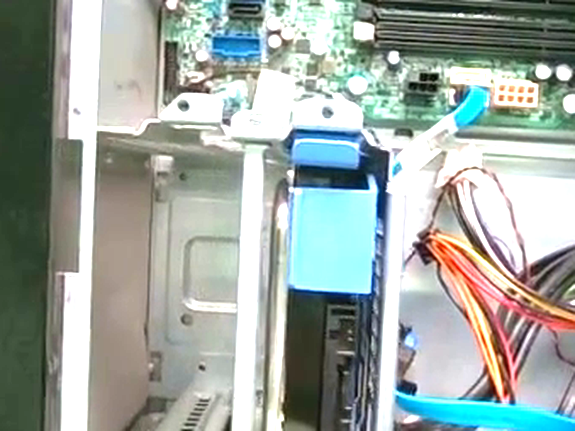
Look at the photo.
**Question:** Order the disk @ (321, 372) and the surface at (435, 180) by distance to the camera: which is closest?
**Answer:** The disk @ (321, 372) is closer.

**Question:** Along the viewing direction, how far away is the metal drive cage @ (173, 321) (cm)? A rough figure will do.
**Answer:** 33 cm.

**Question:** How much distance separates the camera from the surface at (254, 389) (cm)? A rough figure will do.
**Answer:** About 18 cm from the camera.

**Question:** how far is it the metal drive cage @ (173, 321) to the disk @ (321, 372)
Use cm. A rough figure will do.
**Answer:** I get 17 cm.

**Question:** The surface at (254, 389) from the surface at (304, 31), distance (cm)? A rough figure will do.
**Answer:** Around 18 cm, point to point.

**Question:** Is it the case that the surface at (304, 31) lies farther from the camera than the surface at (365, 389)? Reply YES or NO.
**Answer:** YES.

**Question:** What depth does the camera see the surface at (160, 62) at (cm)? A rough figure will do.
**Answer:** It's roughly 31 cm from the lens.

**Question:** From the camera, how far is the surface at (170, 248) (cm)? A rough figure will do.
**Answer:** The depth is 33 cm.

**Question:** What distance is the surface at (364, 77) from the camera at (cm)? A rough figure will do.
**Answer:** Estimated at 31 cm.

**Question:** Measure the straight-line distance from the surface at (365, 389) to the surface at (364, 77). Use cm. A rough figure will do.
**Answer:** That's roughly 17 cm.

